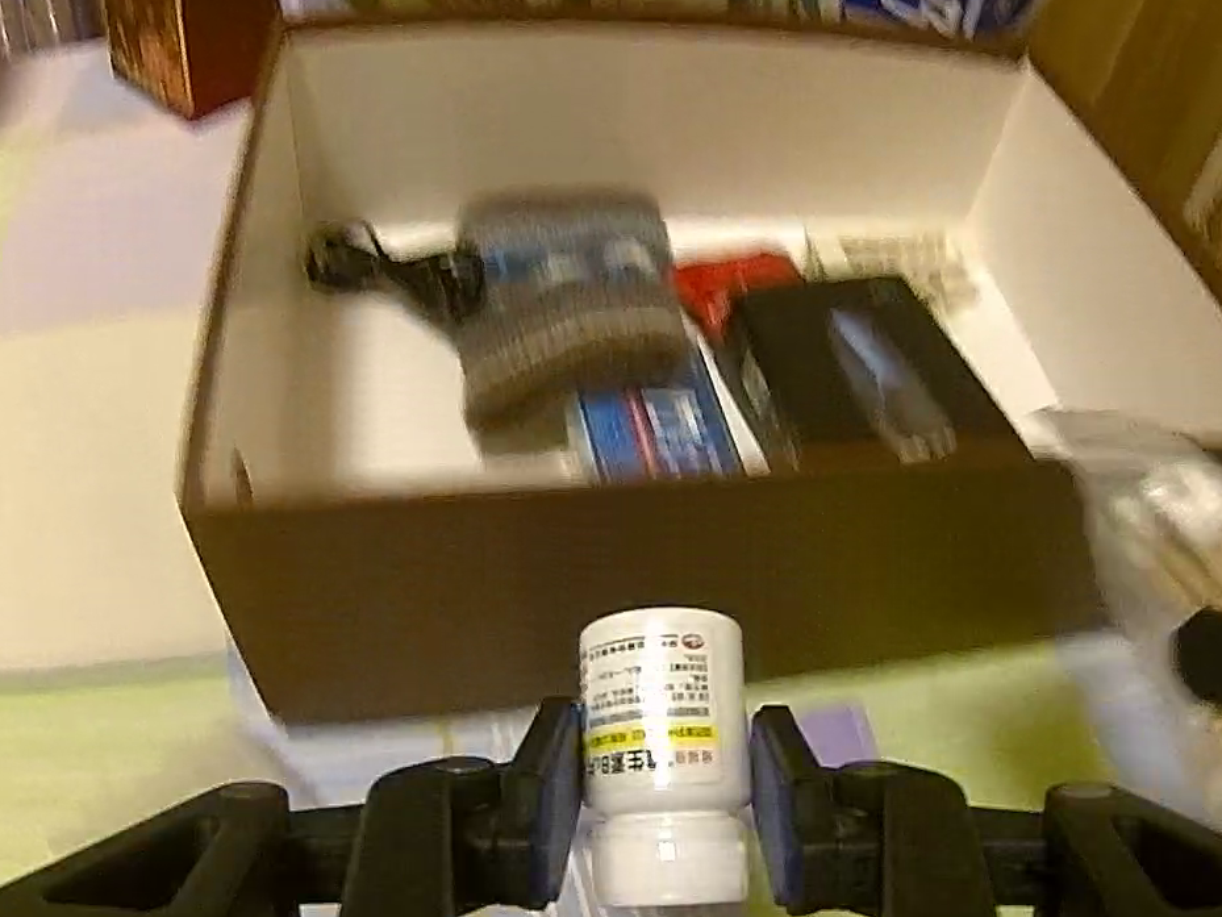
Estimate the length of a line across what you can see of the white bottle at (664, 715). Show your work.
True span ~ 4.5 cm
Edge pixels: (660, 607), (672, 908)
Span in pixels = sqrt((672 - 660)**2 + (908 - 607)**2) = 301 px
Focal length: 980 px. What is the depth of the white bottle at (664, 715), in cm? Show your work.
Distance from the camera = focal length * true span / span in pixels = 980 * 4.5 / 301 = 14.7 cm
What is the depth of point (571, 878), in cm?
27.4
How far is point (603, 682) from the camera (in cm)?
14.5
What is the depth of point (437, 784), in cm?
9.8
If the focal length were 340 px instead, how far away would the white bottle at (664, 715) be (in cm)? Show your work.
Distance from the camera = focal length * true span / span in pixels = 340 * 4.5 / 301 = 5.1 cm
